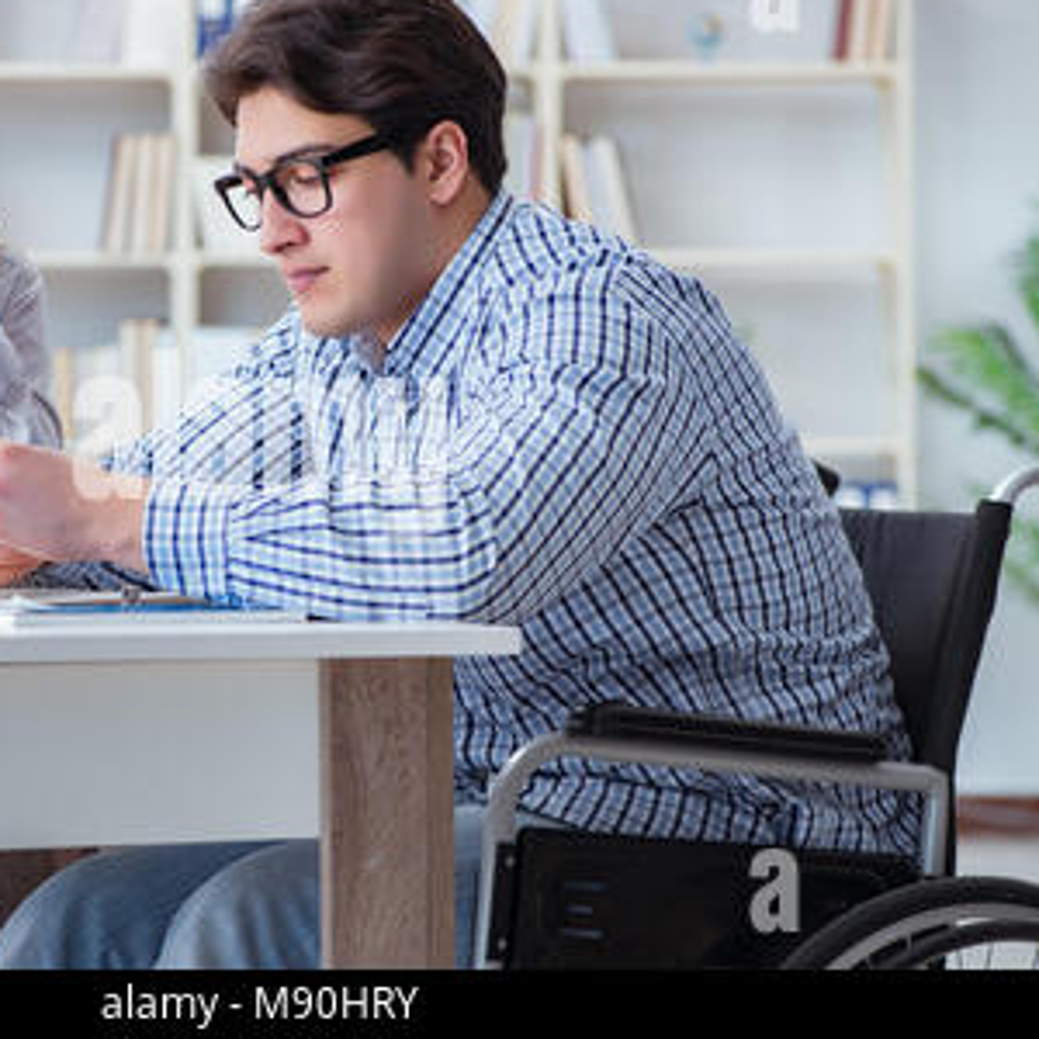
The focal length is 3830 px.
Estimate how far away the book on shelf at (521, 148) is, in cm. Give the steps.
Endpoints: (520, 111), (519, 198)
Real size ≈ 19.4 cm
Apparent size = √((520 - 519)² + (198 - 111)²) = 87 px
Distance from the camera = focal length × real size / apparent size = 3830 × 19.4 / 87 = 854.0 cm
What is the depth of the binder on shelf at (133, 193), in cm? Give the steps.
Endpoints: (144, 132), (134, 255)
Real size ≈ 27.5 cm
Apparent size = √((144 - 134)² + (255 - 132)²) = 123 px
Distance from the camera = focal length × real size / apparent size = 3830 × 27.5 / 123 = 856.3 cm
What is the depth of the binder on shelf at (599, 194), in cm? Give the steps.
Endpoints: (605, 135), (626, 241)
Real size ≈ 24.1 cm
Apparent size = √((626 - 605)² + (241 - 135)²) = 108 px
Distance from the camera = focal length × real size / apparent size = 3830 × 24.1 / 108 = 854.7 cm
